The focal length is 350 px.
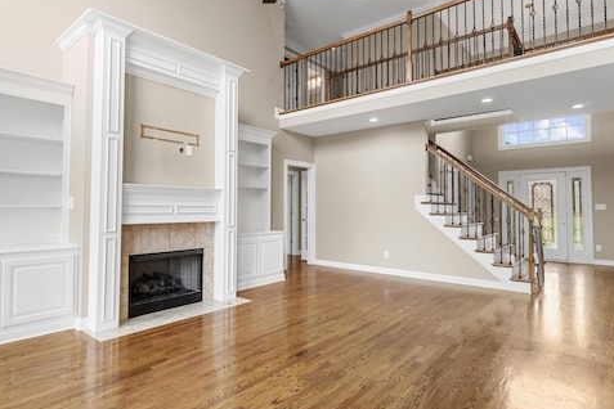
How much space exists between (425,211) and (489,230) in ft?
12.9

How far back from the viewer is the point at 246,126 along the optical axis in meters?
5.49

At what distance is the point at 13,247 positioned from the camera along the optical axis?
125 inches

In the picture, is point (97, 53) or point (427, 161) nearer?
point (97, 53)

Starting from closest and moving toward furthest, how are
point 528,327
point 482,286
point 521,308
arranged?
point 528,327, point 521,308, point 482,286

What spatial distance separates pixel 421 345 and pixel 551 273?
5042mm

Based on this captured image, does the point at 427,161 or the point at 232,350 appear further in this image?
the point at 427,161

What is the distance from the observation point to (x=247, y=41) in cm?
605

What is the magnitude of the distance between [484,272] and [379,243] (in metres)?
1.78

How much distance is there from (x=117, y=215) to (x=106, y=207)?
14 cm

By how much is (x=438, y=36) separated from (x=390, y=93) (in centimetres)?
414

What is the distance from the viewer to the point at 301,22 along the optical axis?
25.6 ft

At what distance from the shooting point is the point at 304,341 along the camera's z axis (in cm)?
317

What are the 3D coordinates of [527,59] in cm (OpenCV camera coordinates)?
(252, -167, 411)

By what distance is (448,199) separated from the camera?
724 centimetres

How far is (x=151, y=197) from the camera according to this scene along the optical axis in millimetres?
3797

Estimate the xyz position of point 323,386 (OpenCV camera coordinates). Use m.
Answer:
(0.11, 1.21, 2.38)

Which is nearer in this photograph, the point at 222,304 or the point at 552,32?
the point at 222,304

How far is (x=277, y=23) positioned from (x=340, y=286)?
4930 millimetres

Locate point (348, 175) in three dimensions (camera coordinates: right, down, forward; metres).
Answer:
(0.80, -0.58, 6.98)

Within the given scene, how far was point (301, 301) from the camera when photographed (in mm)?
4522

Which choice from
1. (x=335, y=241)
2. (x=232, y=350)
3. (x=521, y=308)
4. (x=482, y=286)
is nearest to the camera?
(x=232, y=350)

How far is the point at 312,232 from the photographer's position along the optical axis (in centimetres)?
742
